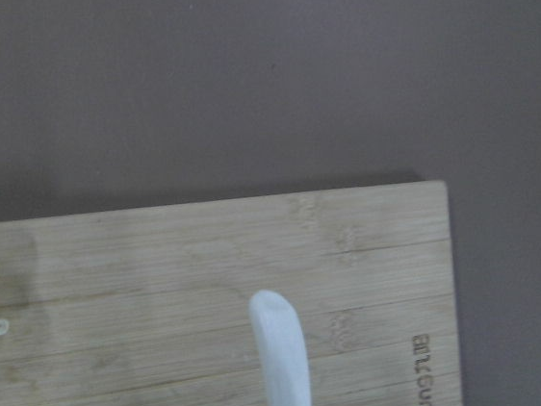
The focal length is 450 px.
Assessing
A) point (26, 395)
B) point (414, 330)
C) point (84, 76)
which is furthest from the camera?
point (414, 330)

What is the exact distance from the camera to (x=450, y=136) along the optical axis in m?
0.275

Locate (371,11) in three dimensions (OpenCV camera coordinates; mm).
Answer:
(59, -113, 263)

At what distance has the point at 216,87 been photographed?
0.242m

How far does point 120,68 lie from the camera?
0.756 feet

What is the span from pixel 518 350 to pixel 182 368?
0.687 feet

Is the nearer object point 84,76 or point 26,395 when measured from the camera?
point 26,395

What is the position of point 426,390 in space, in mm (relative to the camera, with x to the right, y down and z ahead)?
(87, 105, 253)

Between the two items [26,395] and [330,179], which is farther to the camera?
[330,179]

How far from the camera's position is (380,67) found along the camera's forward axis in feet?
0.867

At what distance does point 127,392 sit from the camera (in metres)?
0.214

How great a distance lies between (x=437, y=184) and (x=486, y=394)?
13.7cm

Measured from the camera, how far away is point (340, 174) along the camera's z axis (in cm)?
25.8

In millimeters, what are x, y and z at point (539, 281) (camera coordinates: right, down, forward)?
(171, 50, 289)

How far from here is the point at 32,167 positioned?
22.0cm

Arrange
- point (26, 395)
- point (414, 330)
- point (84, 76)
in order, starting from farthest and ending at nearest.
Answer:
point (414, 330) > point (84, 76) > point (26, 395)

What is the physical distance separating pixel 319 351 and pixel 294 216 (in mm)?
72

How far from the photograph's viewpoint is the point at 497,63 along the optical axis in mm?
283

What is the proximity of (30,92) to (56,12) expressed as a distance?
0.043 m

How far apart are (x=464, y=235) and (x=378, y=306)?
0.076 m

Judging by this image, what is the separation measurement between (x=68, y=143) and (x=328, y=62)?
14.8cm

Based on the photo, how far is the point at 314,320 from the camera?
9.30 inches

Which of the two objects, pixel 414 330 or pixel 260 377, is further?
pixel 414 330
